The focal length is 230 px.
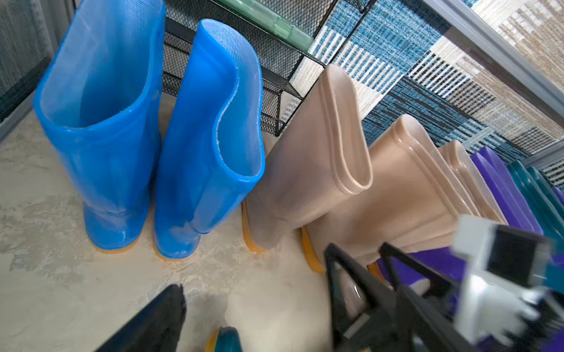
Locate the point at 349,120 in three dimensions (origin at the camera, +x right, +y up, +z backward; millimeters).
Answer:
(79, 61, -269)

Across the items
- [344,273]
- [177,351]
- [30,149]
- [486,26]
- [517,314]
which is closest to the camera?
[517,314]

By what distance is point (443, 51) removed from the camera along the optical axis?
0.447 m

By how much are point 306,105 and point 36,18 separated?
46.5cm

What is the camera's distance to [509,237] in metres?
0.144

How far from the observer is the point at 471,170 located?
34.6 cm

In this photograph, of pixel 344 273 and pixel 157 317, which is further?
pixel 344 273

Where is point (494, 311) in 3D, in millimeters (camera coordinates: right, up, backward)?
(138, -82, -149)

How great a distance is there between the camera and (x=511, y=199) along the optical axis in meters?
0.329

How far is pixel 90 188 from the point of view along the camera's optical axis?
0.165 m

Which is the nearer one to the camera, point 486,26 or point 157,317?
point 157,317

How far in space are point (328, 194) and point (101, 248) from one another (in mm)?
283

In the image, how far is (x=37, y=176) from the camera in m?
0.328

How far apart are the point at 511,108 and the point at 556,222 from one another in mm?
298

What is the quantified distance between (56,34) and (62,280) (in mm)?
395

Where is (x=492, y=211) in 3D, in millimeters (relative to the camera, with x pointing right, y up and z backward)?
(285, -45, -304)

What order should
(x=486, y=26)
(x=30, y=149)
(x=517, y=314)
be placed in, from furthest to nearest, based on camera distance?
(x=486, y=26) → (x=30, y=149) → (x=517, y=314)

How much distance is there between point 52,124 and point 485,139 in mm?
884

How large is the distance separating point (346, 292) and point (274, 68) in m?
0.399

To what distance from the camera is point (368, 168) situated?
22.4 cm

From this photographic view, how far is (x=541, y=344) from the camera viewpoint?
136 millimetres

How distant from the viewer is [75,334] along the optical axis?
27.2 centimetres

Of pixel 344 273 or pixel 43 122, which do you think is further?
pixel 344 273
